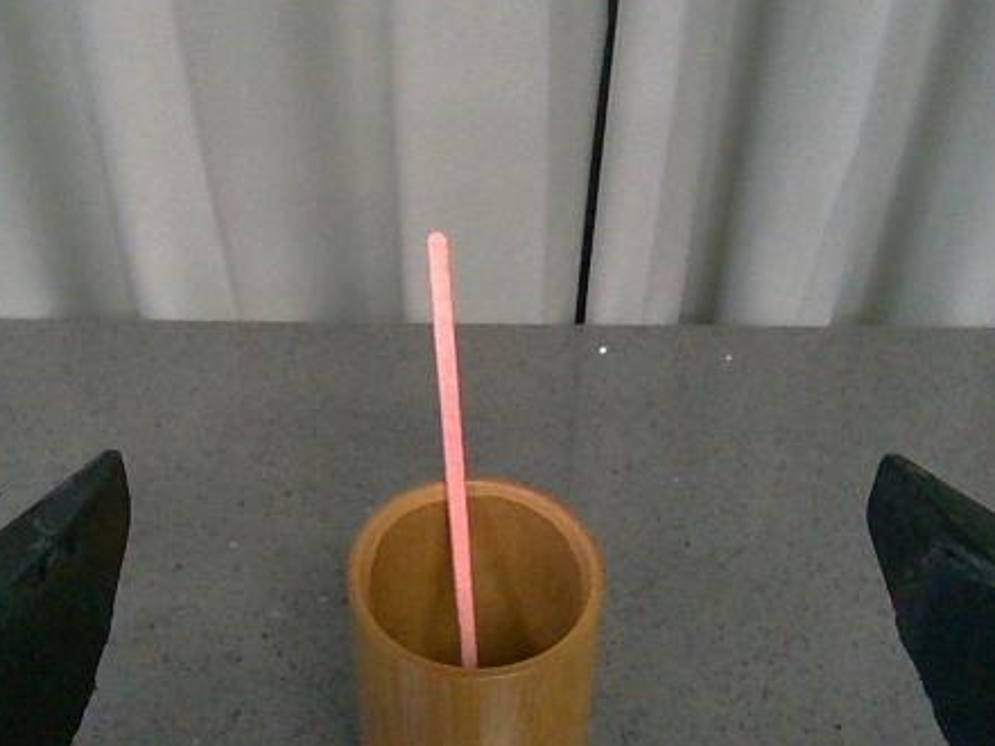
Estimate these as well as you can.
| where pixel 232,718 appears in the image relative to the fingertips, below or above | below |
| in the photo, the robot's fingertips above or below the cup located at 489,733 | above |
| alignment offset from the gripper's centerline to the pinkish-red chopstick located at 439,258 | 0.2cm to the right / 7.8cm down |
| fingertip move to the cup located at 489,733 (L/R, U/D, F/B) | 1.5cm to the right / 17.7cm down / 8.4cm forward |
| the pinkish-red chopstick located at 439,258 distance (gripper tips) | 20.6cm |
